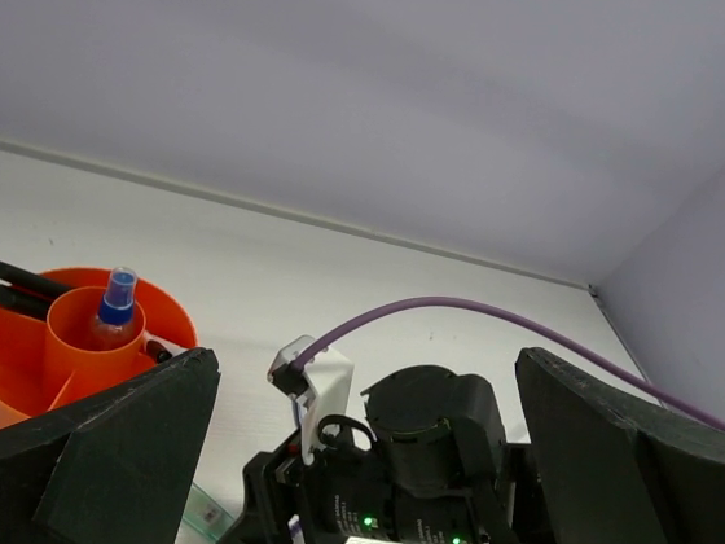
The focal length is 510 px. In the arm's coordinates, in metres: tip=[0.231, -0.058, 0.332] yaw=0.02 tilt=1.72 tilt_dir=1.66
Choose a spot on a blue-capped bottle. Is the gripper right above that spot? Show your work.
Blue-capped bottle: at (114, 307)
Going straight down, the gripper lands: below the picture
Error right in the picture ~ -0.110 m
Error up in the picture ~ 0.157 m
Picture right, in the arm's axes = (cos(yaw), sin(yaw)) = (cos(0.02), sin(0.02)) = (1.000, 0.020)
Picture up, in the arm's axes = (-sin(yaw), cos(yaw)) = (-0.020, 1.000)
Move = error right * picture right + error up * picture up = -0.110 * (1.000, 0.020) + 0.157 * (-0.020, 1.000) = (-0.113, 0.155) m
Target = tip + move = (0.231, -0.058) + (-0.113, 0.155) = (0.118, 0.097) m
Distance to move = sqrt((-0.113)**2 + 0.155**2) = 0.192 m
Lined up (within 0.02 m)? 0.192 >= 0.02, so no
